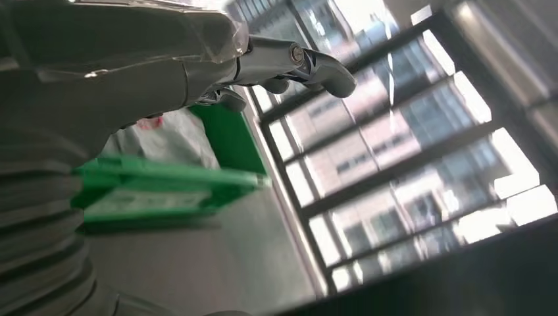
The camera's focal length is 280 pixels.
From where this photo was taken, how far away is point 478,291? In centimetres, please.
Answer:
27.4
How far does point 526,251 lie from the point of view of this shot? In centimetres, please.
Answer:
26.4
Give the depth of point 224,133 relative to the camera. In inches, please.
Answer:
21.1
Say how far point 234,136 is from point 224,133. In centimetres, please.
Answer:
2.2
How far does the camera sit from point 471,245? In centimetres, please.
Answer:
28.4
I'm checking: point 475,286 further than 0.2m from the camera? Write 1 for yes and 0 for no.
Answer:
1
